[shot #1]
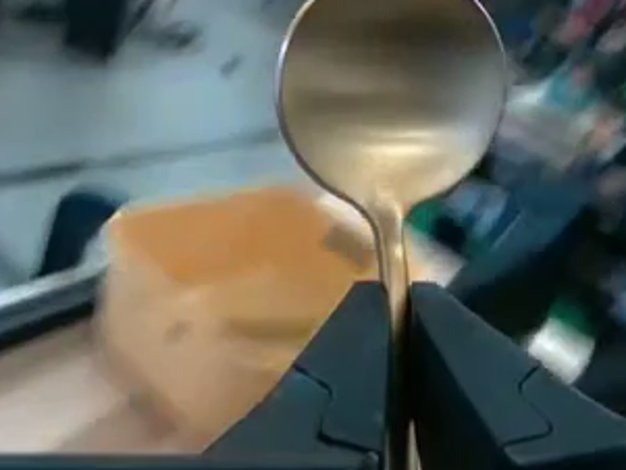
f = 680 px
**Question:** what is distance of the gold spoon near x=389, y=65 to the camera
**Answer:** 0.12 meters

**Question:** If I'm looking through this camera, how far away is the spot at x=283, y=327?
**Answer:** 0.49 meters

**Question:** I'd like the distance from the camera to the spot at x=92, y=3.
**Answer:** 3.25 meters

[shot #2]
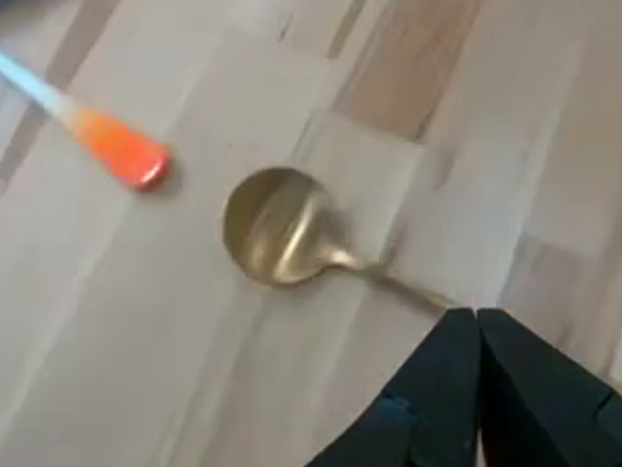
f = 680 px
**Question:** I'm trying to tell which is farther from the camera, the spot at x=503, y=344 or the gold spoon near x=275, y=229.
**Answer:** The gold spoon near x=275, y=229

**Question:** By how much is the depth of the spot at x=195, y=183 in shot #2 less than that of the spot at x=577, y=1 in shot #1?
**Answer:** 3.47 meters

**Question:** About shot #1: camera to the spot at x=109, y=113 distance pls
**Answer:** 2.81 meters

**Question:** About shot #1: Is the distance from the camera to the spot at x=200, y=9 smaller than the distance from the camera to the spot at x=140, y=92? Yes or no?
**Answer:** No

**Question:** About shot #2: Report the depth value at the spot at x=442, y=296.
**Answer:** 0.23 meters

